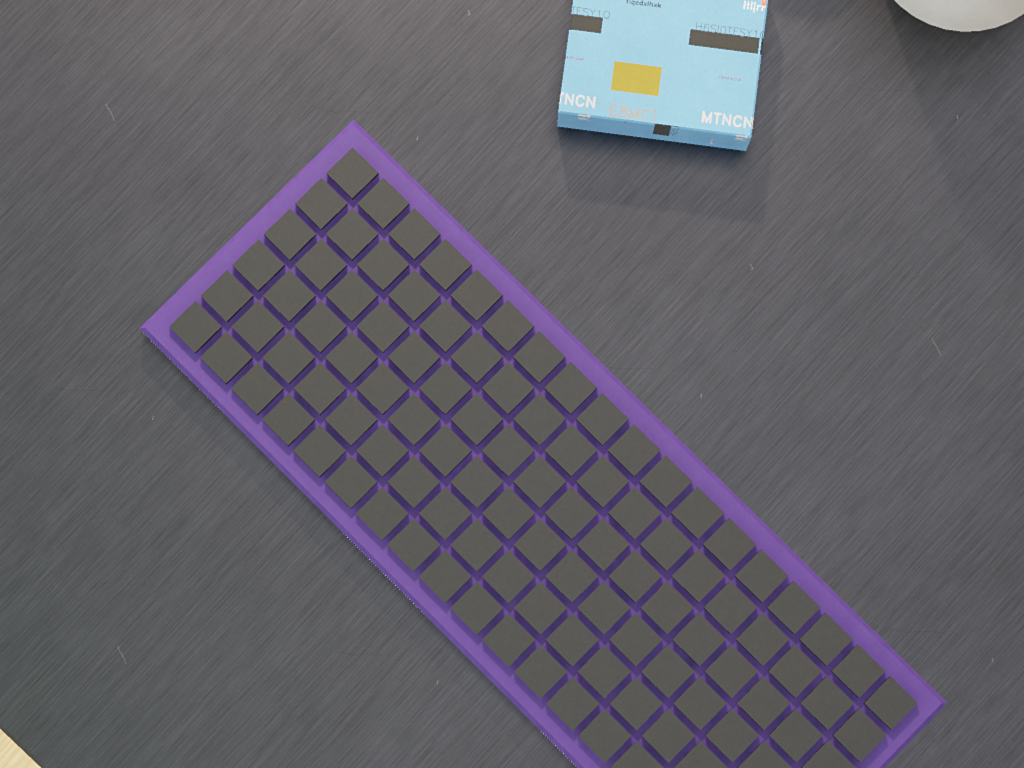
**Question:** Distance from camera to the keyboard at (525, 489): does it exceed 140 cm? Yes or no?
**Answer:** No.

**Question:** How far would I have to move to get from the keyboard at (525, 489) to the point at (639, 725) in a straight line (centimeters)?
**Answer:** 11.1 cm.

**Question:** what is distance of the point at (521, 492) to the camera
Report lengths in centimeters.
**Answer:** 111.2 cm.

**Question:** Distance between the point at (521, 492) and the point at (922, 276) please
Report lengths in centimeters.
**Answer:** 20.1 cm.

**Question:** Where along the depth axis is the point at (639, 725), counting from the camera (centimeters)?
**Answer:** 109.7 cm.

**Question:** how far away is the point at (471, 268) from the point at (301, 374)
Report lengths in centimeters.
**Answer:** 8.6 cm.

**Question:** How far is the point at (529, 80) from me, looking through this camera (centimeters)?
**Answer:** 115.0 cm.

